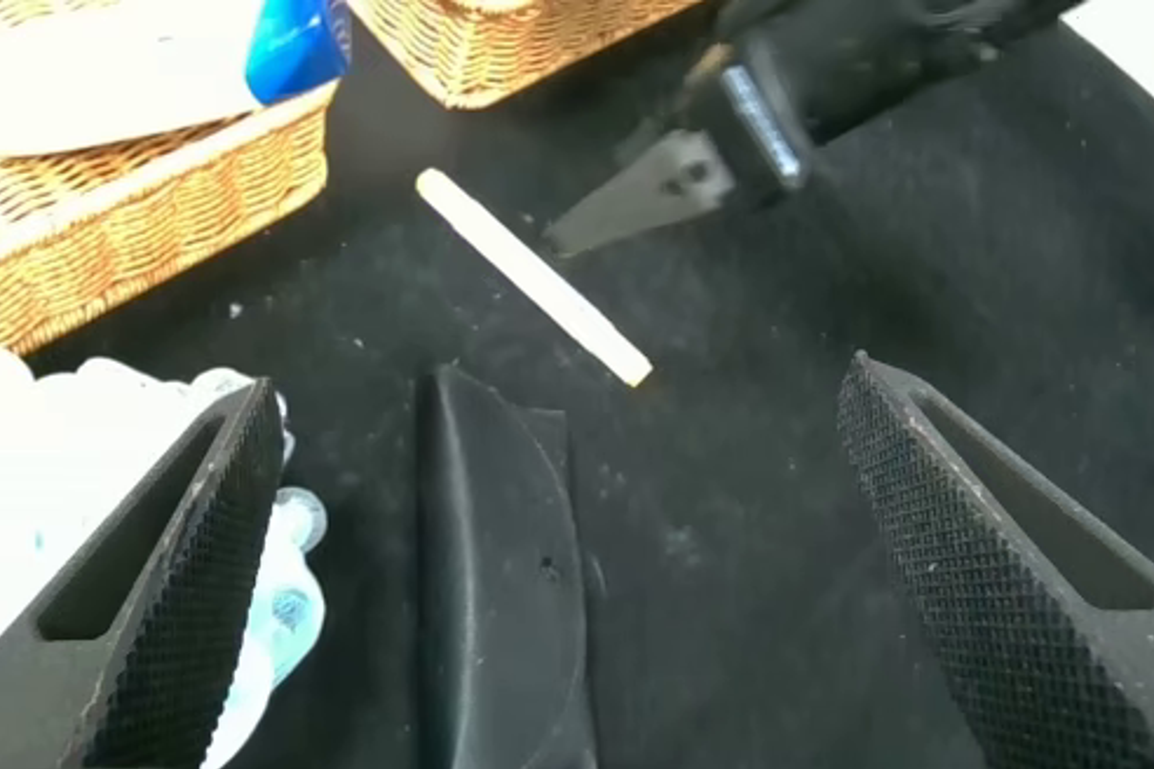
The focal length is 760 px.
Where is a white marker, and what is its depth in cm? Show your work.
Location: (510, 256)
Opposite edges: (421, 174), (644, 377)
Size in pixels = sqrt((644 - 421)^2 + (377 - 174)^2) = 302 px
Real size ≈ 15.6 cm
Depth = focal length * real size / size in pixels = 760 * 15.6 / 302 = 39.3 cm
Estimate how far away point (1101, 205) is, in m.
0.53
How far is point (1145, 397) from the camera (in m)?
0.46
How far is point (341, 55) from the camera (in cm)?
31.3
